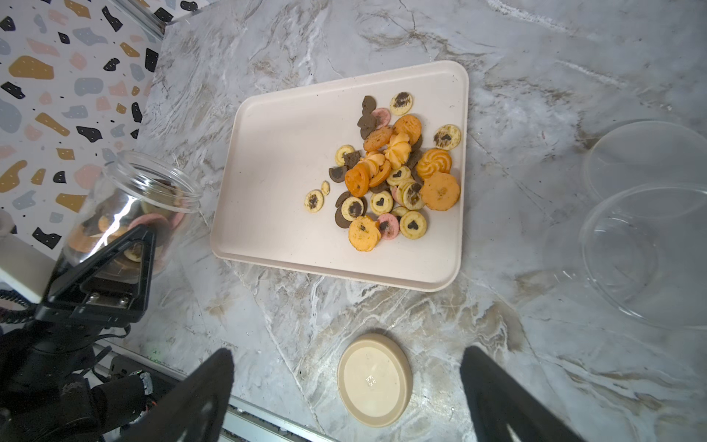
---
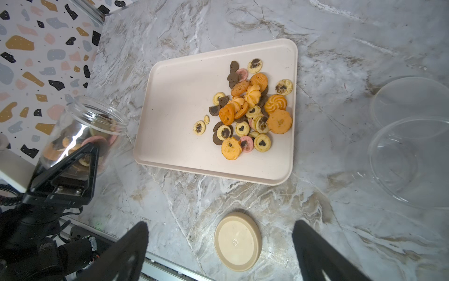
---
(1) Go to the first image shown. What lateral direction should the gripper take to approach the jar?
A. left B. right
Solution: A.
